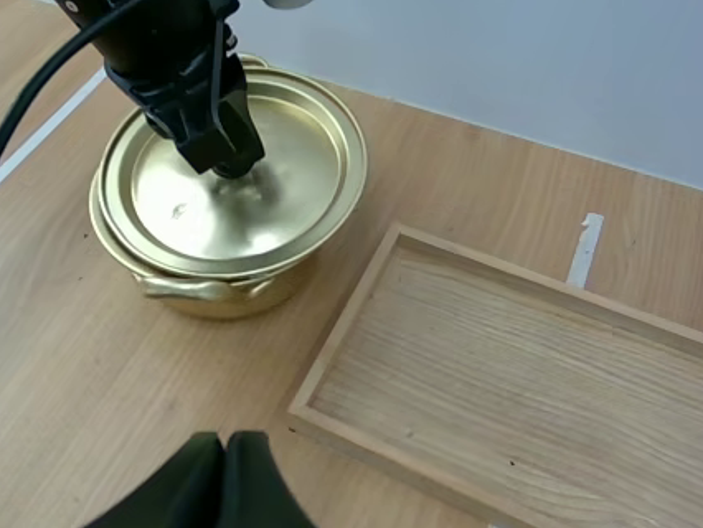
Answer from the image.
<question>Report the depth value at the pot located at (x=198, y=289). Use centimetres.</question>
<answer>35.8cm</answer>
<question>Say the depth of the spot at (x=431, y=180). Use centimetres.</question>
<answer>51.4cm</answer>
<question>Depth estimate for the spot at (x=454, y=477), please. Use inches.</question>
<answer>13.8in</answer>
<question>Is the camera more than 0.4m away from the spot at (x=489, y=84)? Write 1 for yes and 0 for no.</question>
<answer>1</answer>
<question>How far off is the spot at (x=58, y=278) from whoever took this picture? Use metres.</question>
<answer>0.449m</answer>
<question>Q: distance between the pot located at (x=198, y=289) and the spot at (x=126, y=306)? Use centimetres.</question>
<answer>10.7cm</answer>
